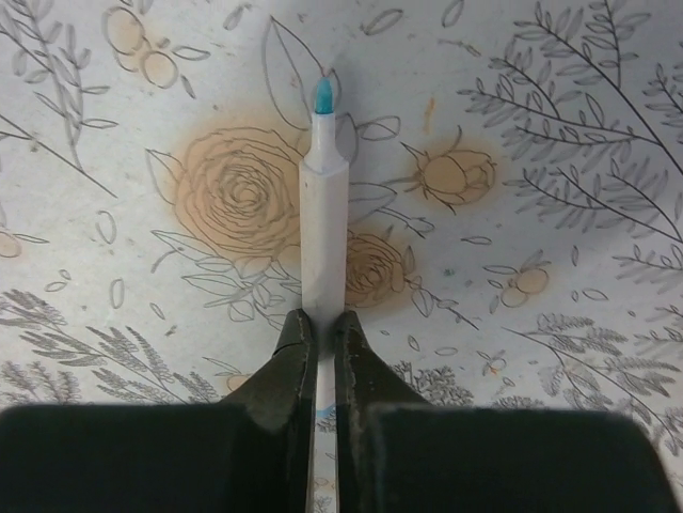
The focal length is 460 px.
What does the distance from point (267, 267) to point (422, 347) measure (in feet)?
0.199

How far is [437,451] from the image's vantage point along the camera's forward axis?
32mm

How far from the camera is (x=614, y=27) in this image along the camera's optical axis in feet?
0.342

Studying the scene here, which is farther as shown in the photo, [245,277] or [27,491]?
[245,277]

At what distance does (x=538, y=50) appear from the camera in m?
0.107

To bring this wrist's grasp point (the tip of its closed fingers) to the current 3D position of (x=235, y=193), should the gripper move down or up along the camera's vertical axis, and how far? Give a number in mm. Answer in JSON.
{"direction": "up", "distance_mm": 37}

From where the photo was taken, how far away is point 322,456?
0.086 meters

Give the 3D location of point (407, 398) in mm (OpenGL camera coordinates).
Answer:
(11, -24, -79)

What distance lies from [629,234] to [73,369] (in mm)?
190

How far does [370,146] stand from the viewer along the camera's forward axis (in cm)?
11.9

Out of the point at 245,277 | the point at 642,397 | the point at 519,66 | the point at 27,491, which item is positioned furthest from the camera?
the point at 642,397

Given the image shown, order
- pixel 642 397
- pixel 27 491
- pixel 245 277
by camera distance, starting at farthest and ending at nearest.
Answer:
pixel 642 397 > pixel 245 277 > pixel 27 491

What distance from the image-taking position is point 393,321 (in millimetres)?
152

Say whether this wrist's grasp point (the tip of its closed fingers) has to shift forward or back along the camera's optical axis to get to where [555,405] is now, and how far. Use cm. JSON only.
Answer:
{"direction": "forward", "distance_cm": 2.7}

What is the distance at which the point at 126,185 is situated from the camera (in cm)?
12.4

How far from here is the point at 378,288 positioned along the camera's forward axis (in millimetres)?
144

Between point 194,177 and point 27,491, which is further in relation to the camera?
point 194,177

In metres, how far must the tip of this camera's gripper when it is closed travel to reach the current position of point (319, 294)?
0.017

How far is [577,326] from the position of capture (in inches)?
6.07

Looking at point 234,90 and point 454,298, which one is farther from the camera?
point 454,298

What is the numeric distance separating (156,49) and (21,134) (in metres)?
0.044

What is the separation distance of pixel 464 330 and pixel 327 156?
0.078 meters

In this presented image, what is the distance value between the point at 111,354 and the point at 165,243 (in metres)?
0.055

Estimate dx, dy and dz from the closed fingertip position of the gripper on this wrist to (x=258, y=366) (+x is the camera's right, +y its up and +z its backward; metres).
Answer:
(-0.025, -0.019, -0.015)

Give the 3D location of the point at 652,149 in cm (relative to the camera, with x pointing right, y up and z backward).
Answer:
(8.0, 2.8, -12.0)

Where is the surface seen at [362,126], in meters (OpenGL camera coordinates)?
(0.005, 0.033, -0.116)

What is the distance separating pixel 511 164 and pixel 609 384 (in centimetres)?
10.1
